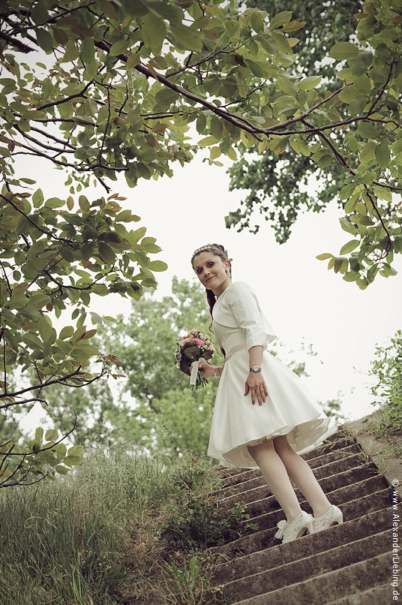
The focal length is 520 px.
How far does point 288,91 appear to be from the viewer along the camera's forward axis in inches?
98.5

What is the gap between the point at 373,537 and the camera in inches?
105

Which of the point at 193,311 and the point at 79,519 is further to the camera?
the point at 193,311

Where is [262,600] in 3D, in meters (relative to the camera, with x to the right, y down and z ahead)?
(0.30, 1.47, 2.56)

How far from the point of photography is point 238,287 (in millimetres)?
3697

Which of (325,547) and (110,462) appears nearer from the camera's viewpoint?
(325,547)

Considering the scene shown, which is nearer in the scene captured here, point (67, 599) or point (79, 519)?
point (67, 599)

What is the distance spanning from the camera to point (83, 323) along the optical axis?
10.1 ft

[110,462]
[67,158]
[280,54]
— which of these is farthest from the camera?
[110,462]

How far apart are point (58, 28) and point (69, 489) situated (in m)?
4.01

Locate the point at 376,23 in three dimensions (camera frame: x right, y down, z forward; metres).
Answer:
(0.79, -1.26, 2.34)

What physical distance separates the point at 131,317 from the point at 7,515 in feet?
56.2

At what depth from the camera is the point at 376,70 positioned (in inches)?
89.0

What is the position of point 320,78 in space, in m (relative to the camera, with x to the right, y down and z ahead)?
(0.59, -1.11, 2.56)

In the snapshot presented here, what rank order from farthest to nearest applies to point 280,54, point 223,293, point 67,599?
1. point 223,293
2. point 67,599
3. point 280,54

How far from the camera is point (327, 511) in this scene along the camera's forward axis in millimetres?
3205

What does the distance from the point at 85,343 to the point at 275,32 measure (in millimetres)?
1734

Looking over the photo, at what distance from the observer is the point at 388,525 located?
3014mm

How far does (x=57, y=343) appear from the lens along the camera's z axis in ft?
8.61

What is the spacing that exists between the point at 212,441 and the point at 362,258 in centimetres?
151

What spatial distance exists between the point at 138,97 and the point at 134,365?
17.6m

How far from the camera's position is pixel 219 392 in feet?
11.9

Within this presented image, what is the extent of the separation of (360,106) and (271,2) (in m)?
8.18
